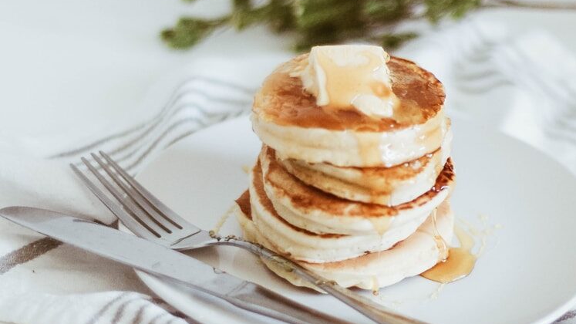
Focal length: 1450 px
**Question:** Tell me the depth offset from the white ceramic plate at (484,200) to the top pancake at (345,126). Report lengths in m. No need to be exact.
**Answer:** -0.09

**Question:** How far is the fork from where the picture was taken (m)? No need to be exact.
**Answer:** 0.63

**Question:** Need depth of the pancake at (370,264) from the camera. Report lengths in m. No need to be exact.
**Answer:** 0.61

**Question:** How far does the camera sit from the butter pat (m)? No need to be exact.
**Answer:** 0.61

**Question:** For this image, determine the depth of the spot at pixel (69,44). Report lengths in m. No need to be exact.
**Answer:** 0.88

